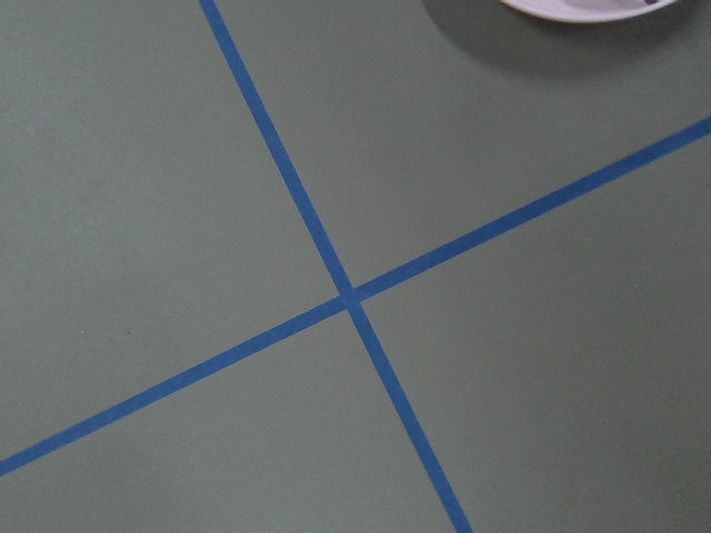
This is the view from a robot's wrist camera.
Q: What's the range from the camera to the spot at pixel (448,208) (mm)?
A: 340
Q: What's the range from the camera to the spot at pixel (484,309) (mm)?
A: 337
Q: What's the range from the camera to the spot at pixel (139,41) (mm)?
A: 368
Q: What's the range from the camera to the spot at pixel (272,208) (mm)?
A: 354
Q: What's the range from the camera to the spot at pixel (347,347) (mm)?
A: 347
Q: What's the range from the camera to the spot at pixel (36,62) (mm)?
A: 377
